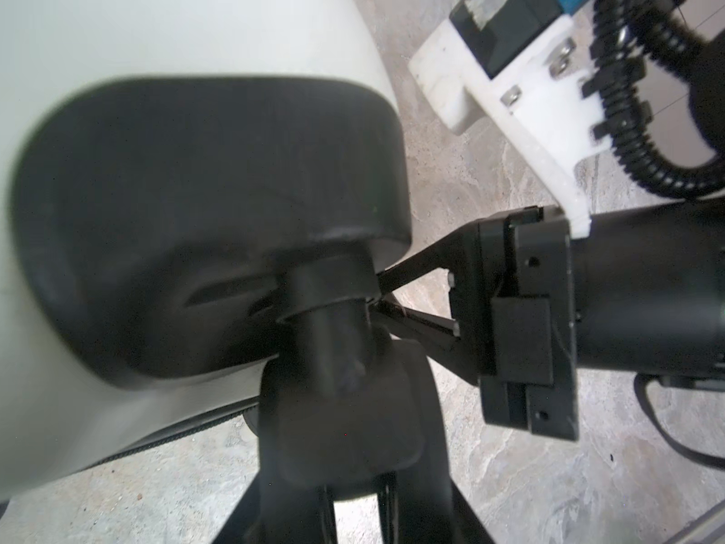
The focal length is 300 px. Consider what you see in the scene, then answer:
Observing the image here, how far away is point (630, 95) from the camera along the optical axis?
0.317 ft

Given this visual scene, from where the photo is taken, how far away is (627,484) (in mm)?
301

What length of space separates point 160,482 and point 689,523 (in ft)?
1.633

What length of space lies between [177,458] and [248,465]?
50 millimetres

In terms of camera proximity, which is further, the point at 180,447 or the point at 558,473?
the point at 558,473

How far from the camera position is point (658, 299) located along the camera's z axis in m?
0.094

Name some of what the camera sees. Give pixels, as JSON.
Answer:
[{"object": "wheel", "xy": [342, 414]}]

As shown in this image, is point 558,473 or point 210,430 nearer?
point 210,430

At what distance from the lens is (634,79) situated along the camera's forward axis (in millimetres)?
97

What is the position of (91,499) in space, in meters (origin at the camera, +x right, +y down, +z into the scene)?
(-0.185, 0.145, 0.190)

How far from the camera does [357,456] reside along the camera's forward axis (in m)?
0.052

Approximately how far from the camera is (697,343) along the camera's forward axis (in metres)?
0.092

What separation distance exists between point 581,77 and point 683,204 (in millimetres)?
49

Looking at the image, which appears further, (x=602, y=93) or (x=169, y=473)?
(x=169, y=473)

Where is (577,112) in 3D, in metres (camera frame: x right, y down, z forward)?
(0.067, -0.046, 0.101)

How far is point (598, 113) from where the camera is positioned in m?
0.100

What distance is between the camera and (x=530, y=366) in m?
0.095

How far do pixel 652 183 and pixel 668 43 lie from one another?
3.6 cm
